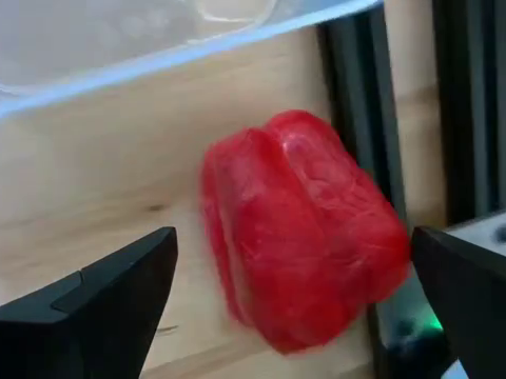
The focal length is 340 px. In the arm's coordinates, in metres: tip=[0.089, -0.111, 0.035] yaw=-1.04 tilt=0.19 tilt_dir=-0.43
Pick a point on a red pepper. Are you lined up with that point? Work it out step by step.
Red pepper: at (298, 232)
Where the gripper would land: (303, 247)
Gap right in the image ≈ -0.002 m
Gap up in the image ≈ 0.007 m
Image right, in the arm's axes = (cos(yaw), sin(yaw)) = (cos(-1.04), sin(-1.04)) = (0.506, -0.862)
Image up, in the arm's axes = (-sin(yaw), cos(yaw)) = (0.862, 0.506)
Move = gap right × image right + gap up × image up = -0.002 × (0.506, -0.862) + 0.007 × (0.862, 0.506) = (0.005, 0.005) m
Target = tip + move = (0.089, -0.111) + (0.005, 0.005) = (0.094, -0.106) m
Distance to move = √(0.005² + 0.005²) = 0.007 m
Lined up (within 0.02 m)? 0.007 < 0.02, so yes
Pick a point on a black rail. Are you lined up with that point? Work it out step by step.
Black rail: at (356, 117)
Where the gripper would land: (303, 247)
Gap right in the image ≈ 0.034 m
Gap up in the image ≈ 0.039 m
Image right, in the arm's axes = (cos(yaw), sin(yaw)) = (cos(-1.04), sin(-1.04)) = (0.506, -0.862)
Image up, in the arm's axes = (-sin(yaw), cos(yaw)) = (0.862, 0.506)
Move = gap right × image right + gap up × image up = 0.034 × (0.506, -0.862) + 0.039 × (0.862, 0.506) = (0.051, -0.010) m
Target = tip + move = (0.089, -0.111) + (0.051, -0.010) = (0.140, -0.121) m
Distance to move = √(0.051² + (-0.010)²) = 0.052 m
Lined up (within 0.02 m)? 0.052 ≥ 0.02, so no
